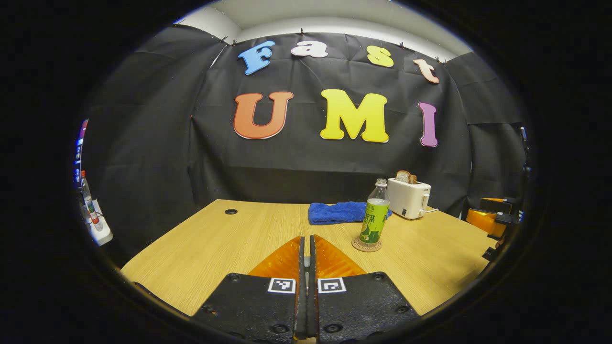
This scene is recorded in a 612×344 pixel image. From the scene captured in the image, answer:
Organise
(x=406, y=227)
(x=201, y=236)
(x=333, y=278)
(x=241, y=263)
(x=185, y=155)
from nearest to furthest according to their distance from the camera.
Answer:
(x=333, y=278), (x=241, y=263), (x=201, y=236), (x=406, y=227), (x=185, y=155)

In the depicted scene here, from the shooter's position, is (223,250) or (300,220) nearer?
(223,250)

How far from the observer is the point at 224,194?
27.93 inches

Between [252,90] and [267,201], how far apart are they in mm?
684

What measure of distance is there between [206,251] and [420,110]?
1133 millimetres

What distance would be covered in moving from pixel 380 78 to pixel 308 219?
91.8 centimetres

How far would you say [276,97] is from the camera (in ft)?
2.222

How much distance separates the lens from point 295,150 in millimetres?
680

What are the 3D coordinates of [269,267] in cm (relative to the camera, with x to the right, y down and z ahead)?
(-2.5, 7.2, 8.6)

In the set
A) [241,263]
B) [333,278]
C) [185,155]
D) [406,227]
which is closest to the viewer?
[333,278]

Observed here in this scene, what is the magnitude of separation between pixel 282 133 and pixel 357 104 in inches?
15.78

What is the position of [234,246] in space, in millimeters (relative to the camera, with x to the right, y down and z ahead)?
(-180, 207, 322)

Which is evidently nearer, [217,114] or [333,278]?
[333,278]

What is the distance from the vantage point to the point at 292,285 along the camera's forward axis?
0.060 m

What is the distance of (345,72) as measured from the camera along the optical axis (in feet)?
2.095

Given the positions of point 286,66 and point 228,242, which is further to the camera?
point 286,66

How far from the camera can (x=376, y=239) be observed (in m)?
0.328

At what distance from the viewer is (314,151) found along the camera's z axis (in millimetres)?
678

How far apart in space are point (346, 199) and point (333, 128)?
0.387 metres

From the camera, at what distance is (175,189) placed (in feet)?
1.842

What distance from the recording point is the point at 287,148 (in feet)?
2.231

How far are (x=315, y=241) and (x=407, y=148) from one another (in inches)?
29.57

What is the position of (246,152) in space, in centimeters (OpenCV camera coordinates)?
(-27.8, -12.6, 68.2)
